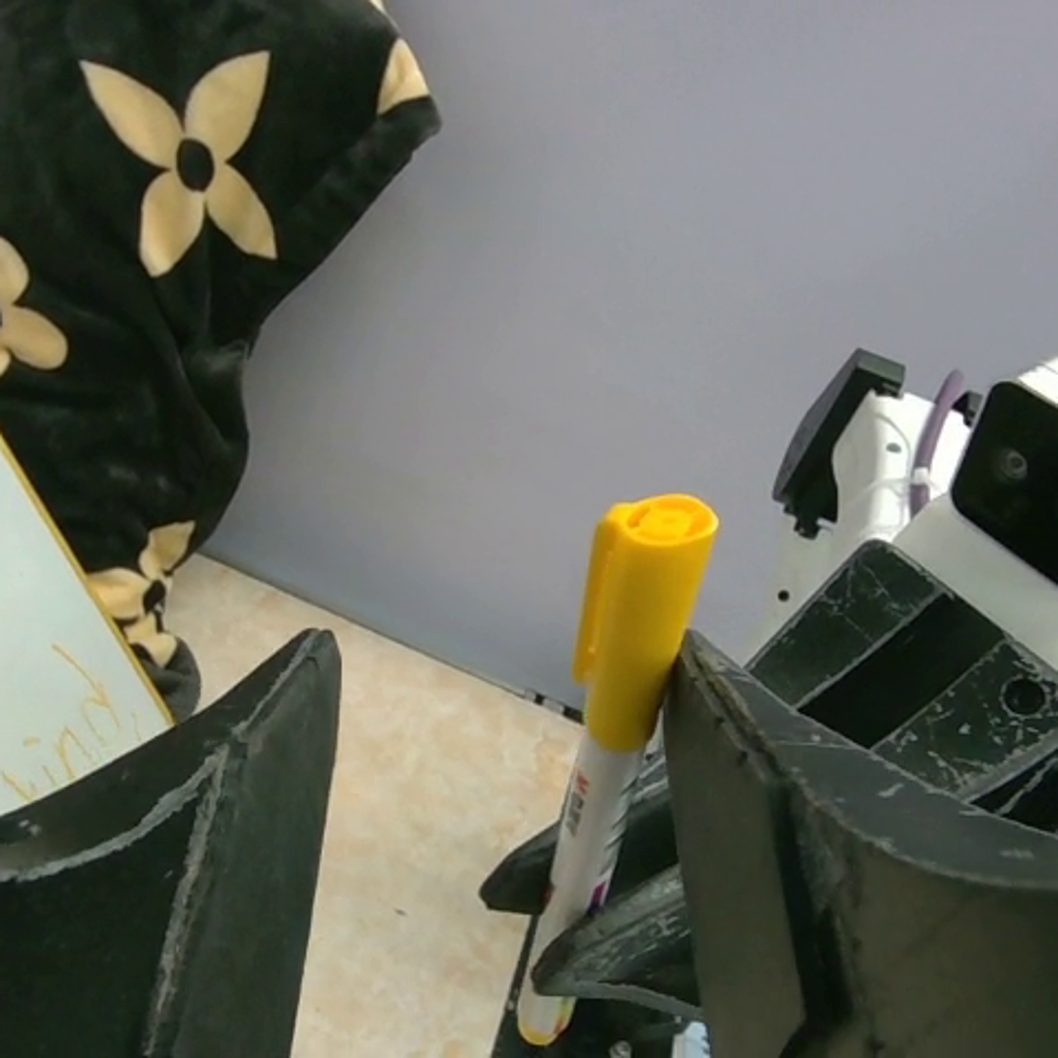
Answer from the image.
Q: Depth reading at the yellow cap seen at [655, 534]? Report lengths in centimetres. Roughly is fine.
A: 12 centimetres
